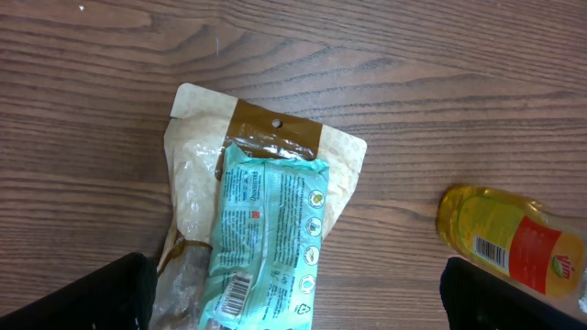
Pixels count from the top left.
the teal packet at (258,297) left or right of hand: left
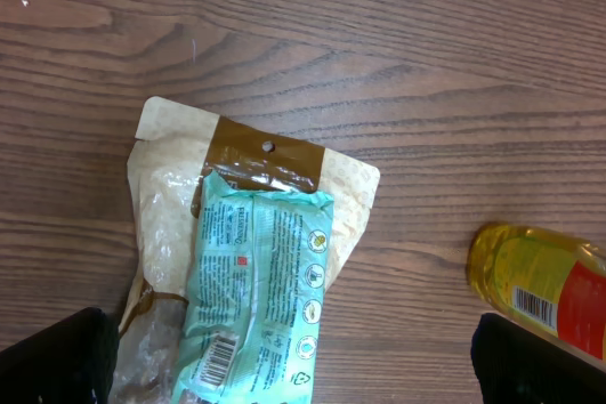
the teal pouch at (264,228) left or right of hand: left
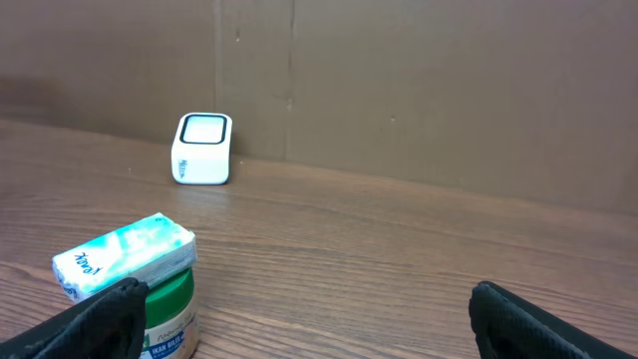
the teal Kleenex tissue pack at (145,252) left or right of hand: left
